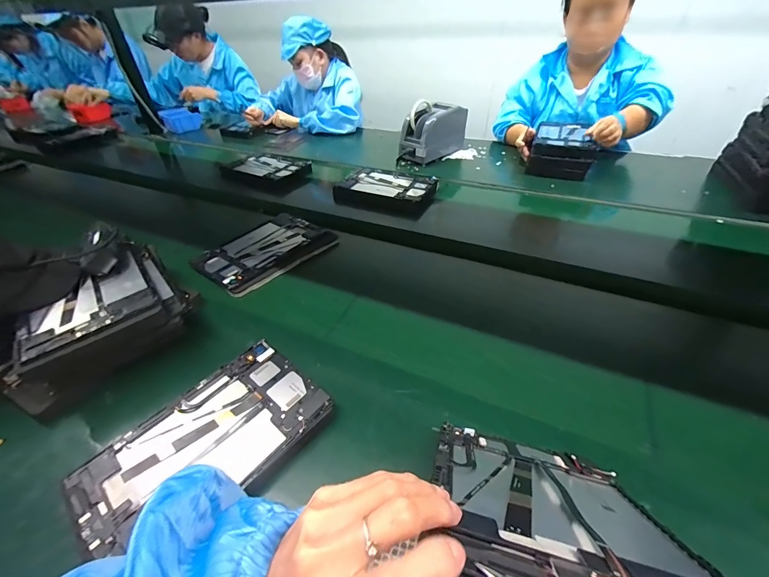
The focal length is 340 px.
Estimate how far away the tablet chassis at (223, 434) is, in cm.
38.3
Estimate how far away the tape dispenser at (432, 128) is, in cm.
107.4
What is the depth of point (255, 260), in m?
0.705
